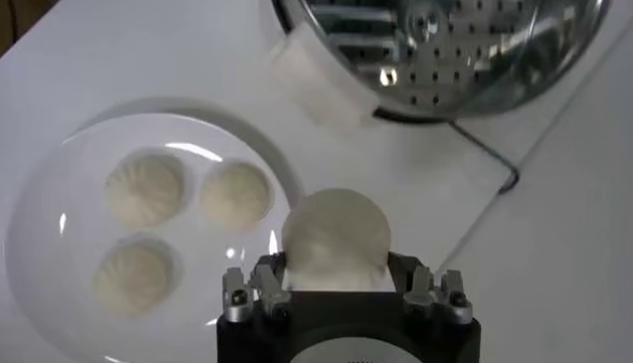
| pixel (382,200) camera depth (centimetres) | 49.1 |
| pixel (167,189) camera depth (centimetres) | 38.8 |
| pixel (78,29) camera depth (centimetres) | 38.1 |
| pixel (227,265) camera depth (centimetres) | 43.9 |
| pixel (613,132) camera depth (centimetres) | 57.6 |
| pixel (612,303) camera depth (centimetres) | 62.1 |
